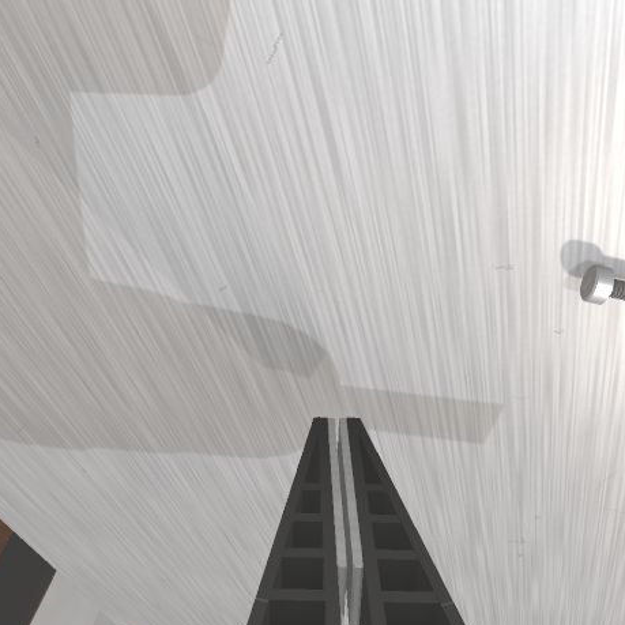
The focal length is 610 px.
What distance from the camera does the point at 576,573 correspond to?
0.518ft

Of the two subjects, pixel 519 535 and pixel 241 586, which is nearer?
pixel 519 535

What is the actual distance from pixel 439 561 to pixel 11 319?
0.13m

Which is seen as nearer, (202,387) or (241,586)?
(202,387)

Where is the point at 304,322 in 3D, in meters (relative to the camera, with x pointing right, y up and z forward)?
(-0.002, -0.002, 0.114)

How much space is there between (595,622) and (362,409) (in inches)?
4.27

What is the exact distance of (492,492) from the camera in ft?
0.46

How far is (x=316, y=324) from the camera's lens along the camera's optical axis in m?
0.11

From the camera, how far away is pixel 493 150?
0.09m

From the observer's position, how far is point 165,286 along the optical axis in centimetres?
11.4

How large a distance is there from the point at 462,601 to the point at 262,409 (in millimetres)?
98

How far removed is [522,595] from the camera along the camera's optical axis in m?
0.17

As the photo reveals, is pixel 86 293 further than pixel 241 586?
No

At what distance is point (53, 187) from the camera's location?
103 millimetres

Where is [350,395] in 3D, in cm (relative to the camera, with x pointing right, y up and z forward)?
(0.8, -1.7, 12.6)

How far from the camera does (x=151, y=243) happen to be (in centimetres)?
10.8

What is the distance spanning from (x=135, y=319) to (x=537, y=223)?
0.08m
